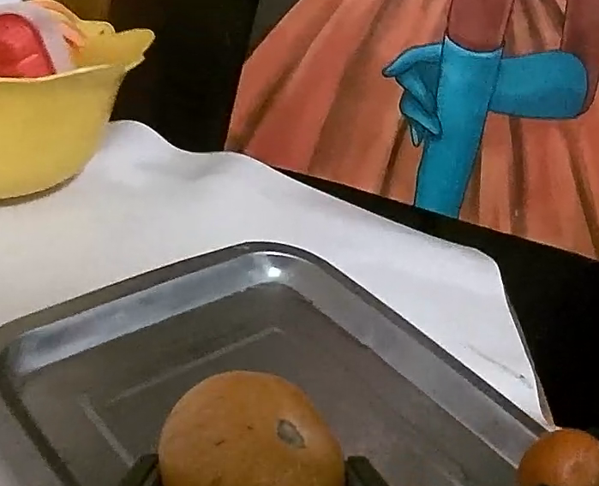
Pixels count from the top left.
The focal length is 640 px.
the spot at pixel [385, 213] minus the spot at pixel [81, 326] depth: 53.8 cm
further back: the spot at pixel [380, 441] or the spot at pixel [522, 353]: the spot at pixel [522, 353]
estimated depth of the spot at pixel [322, 323]: 33.7 cm
the spot at pixel [234, 293] observed depth: 34.1 cm
sensor-to-spot at pixel [358, 20] distance: 69.6 cm
